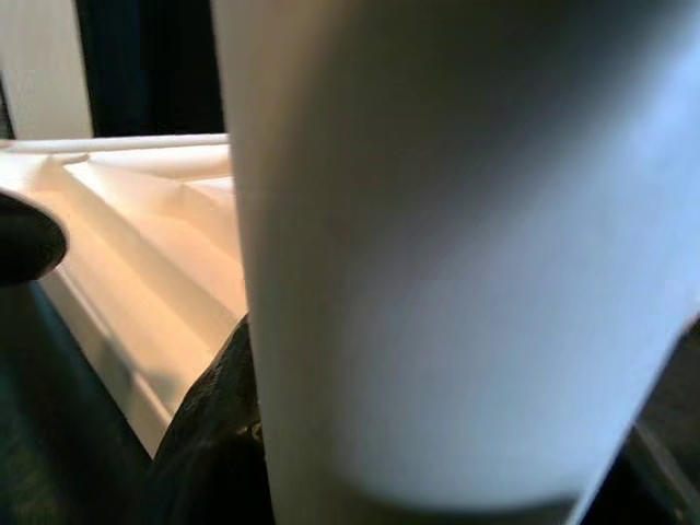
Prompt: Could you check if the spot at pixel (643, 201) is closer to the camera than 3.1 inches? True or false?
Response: True

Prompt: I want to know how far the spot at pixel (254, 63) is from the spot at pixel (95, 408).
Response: 8.2 inches

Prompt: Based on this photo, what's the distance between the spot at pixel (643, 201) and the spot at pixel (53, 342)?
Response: 10.4 inches

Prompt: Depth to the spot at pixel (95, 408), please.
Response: 7.9 inches

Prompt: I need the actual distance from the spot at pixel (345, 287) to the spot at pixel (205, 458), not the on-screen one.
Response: 1.2 inches

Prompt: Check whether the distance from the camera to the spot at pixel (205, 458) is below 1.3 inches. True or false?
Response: False

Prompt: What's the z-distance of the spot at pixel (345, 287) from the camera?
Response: 2.0 inches

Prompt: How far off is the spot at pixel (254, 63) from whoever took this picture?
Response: 1.8 inches

